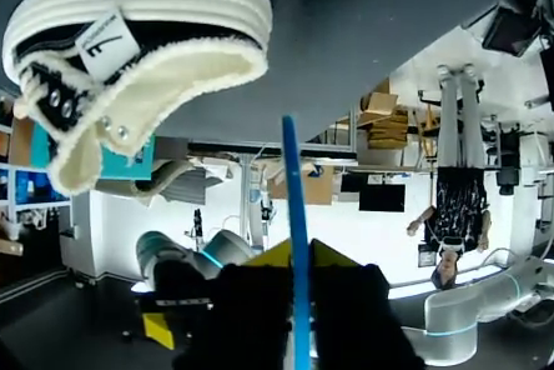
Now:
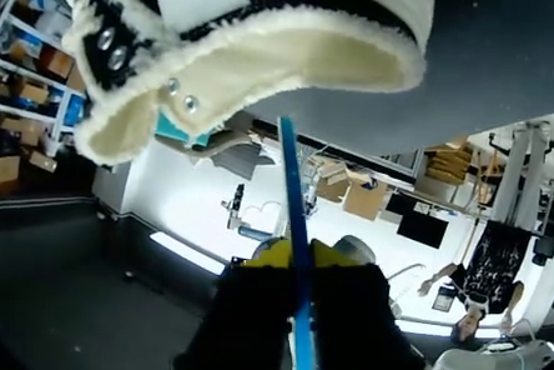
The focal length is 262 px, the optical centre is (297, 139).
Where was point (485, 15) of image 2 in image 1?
out of view
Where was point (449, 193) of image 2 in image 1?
[397, 157]
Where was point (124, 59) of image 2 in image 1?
[71, 108]
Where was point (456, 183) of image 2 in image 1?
[400, 146]
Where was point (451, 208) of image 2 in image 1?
[402, 170]
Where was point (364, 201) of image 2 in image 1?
[317, 190]
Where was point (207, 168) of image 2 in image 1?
[161, 205]
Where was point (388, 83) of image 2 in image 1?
[247, 73]
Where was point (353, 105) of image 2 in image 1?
[259, 100]
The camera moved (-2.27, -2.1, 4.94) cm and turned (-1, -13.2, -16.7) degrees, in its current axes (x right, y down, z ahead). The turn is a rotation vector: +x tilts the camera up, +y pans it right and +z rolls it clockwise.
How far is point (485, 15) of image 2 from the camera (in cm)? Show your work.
Same point in image 1: out of view, so can't triangulate
Depth ~ 9.3 cm
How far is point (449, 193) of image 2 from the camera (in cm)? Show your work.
Same point in image 1: (397, 157)
Lens distortion: too large to triangulate
Depth ~ 288.0 cm
